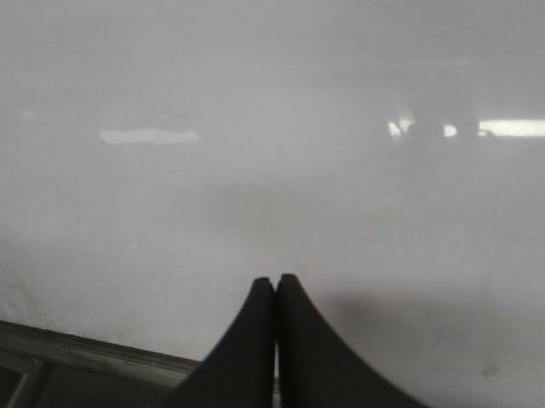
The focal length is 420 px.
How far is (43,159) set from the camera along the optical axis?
0.234 meters

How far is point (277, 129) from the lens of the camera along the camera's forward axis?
7.08 inches

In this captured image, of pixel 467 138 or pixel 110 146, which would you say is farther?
pixel 110 146

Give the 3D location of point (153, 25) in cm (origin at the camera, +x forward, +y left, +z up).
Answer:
(19.0, 5.5, 7.7)

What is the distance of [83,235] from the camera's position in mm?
237

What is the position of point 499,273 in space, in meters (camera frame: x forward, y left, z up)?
(0.164, -0.087, -0.030)

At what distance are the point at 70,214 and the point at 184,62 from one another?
0.114 meters

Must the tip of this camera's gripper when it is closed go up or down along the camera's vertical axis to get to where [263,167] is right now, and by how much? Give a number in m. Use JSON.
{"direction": "up", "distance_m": 0.044}

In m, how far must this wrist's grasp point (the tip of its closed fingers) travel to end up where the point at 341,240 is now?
0.072

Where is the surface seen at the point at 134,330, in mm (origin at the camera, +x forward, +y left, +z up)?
(241, 81, -78)

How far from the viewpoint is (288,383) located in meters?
0.080

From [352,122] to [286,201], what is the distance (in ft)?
0.149

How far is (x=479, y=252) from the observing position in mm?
164

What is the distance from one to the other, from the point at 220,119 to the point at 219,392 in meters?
0.141

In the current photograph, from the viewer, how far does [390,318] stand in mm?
185

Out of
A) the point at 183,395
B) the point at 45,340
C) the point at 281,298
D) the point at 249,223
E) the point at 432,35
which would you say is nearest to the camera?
the point at 183,395

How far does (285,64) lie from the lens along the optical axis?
17.2cm

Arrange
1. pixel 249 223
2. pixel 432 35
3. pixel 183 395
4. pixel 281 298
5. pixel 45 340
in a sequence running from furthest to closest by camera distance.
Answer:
pixel 45 340
pixel 249 223
pixel 432 35
pixel 281 298
pixel 183 395

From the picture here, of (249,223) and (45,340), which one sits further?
(45,340)

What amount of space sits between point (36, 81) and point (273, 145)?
0.138 m

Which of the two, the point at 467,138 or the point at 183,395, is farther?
the point at 467,138

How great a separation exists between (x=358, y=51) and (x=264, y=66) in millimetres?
39

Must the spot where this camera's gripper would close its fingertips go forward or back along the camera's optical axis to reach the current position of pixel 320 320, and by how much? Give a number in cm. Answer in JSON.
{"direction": "back", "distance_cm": 2.9}

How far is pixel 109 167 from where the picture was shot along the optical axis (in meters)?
0.219

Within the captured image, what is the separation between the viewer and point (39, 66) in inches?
8.64

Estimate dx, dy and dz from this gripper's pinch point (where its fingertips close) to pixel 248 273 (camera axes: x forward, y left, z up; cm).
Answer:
(8.7, 1.4, -0.6)

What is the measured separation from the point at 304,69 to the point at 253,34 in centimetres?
2.7
